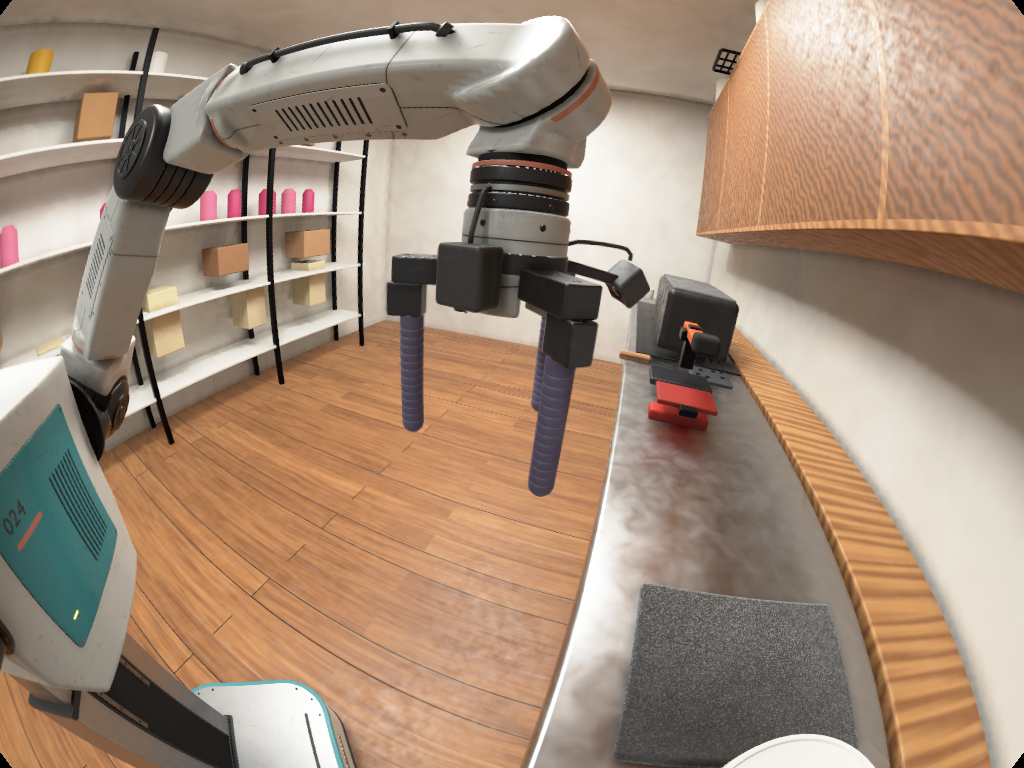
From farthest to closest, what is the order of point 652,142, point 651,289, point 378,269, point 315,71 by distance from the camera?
point 378,269, point 652,142, point 651,289, point 315,71

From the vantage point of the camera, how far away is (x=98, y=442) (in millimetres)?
282

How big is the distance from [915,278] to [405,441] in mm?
2672

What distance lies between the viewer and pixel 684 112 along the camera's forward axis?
9.769 ft

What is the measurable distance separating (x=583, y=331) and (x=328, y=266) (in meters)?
3.916

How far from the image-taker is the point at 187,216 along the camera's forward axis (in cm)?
198.0

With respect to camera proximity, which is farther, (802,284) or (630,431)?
(802,284)

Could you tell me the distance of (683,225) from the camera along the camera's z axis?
11.361 ft

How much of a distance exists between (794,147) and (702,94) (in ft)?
9.608

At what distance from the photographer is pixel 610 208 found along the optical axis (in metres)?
3.649

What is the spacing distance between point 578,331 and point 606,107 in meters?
0.145

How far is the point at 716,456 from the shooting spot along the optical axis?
2.832 feet

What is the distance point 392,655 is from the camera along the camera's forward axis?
1099 millimetres

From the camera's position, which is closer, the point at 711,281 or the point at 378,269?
the point at 711,281

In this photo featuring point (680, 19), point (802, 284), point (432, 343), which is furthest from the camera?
point (432, 343)

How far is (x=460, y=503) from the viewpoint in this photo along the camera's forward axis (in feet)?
6.378

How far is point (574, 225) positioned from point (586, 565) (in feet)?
12.772

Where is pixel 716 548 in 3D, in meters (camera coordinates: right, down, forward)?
(0.370, 0.298, 0.575)

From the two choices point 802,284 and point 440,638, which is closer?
point 440,638

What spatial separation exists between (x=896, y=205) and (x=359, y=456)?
2589 mm

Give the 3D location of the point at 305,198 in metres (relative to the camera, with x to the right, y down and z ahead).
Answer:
(-1.922, -1.726, 2.886)

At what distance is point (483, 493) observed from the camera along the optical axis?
203.9cm

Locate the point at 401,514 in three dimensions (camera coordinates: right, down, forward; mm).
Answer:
(-564, 667, 1809)
